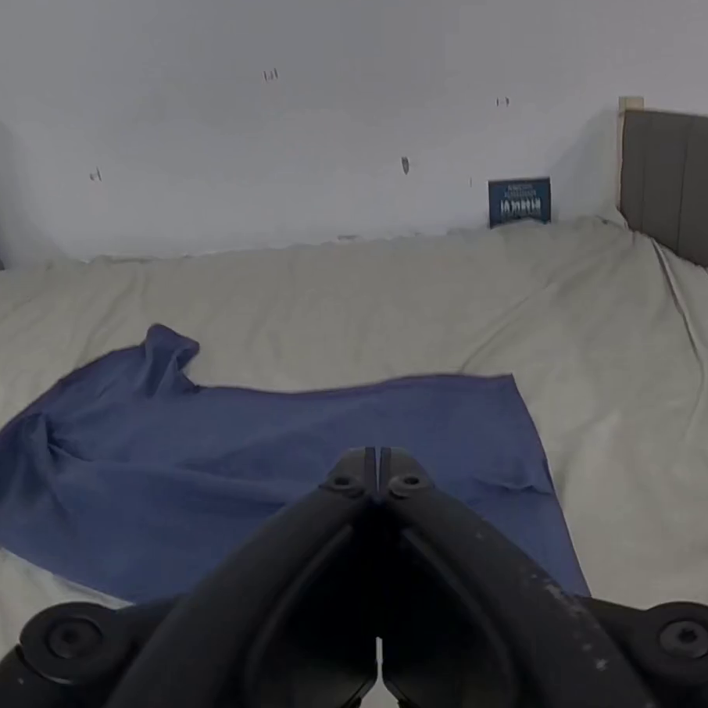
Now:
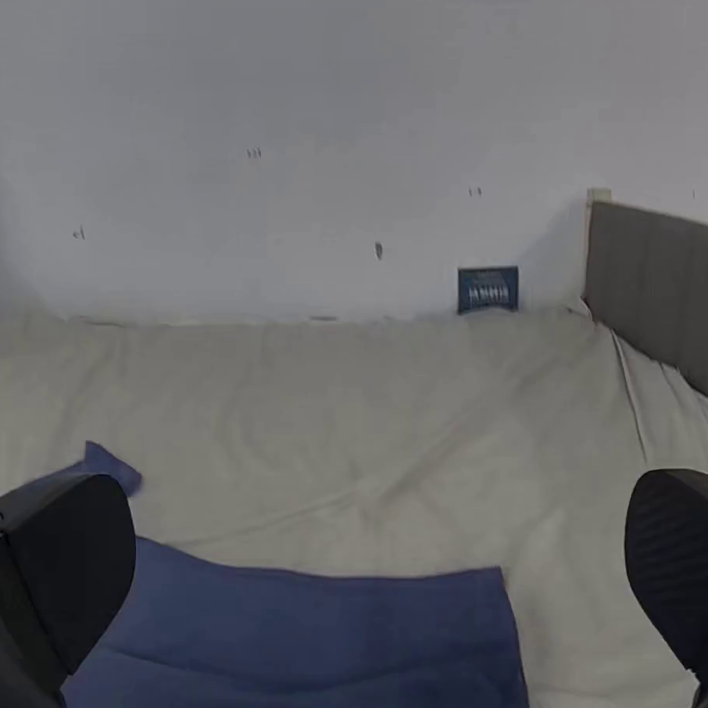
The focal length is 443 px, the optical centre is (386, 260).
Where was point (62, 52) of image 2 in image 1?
out of view
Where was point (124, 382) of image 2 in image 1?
[148, 310]
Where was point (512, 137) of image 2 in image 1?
[538, 46]
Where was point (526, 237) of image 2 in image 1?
[556, 147]
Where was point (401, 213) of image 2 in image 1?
[427, 126]
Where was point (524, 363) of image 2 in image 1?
[563, 270]
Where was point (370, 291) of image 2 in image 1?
[398, 208]
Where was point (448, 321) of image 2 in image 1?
[480, 234]
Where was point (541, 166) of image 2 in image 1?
[569, 75]
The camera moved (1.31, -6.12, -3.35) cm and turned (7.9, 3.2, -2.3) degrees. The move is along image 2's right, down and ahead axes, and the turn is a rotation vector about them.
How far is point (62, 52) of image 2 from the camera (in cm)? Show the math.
In image 1: out of view, so can't triangulate
Depth by eye ≈ 108.7 cm
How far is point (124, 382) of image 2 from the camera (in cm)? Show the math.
In image 1: (148, 310)
Lens distortion: too large to triangulate
Depth by eye ≈ 78.2 cm
